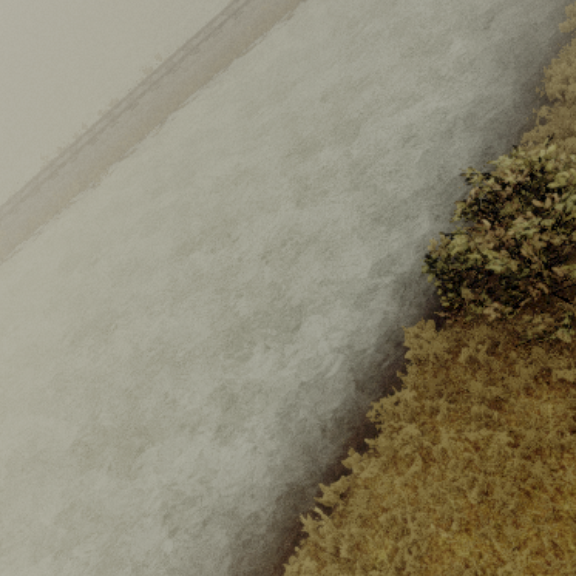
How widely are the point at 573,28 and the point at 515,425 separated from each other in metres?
10.7

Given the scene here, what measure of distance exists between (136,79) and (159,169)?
13555 millimetres

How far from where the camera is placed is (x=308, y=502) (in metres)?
9.15

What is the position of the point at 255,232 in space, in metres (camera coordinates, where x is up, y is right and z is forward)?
(1.72, -1.06, 15.37)

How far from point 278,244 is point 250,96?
9.96 meters

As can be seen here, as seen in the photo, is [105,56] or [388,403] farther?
[105,56]

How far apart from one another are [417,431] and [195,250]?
10399 mm

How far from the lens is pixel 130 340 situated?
1536 centimetres

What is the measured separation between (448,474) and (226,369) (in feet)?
19.9

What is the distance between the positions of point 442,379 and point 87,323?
13.0 metres

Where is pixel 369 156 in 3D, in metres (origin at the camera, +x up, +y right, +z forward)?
(3.80, 2.32, 14.64)

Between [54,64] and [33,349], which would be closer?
[33,349]

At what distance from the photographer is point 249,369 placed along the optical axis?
1209 centimetres

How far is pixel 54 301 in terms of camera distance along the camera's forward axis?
19759mm

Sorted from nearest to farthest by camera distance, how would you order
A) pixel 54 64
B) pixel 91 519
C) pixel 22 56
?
pixel 91 519, pixel 54 64, pixel 22 56

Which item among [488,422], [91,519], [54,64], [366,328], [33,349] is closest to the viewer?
[488,422]

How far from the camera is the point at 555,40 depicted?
13.4m

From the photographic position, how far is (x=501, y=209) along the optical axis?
794 cm

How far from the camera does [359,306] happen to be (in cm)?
1148

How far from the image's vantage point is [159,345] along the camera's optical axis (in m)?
14.5

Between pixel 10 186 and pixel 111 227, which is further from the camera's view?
pixel 10 186

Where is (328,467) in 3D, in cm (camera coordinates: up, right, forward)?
(-341, 73, 939)

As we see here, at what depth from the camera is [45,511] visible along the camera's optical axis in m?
12.8
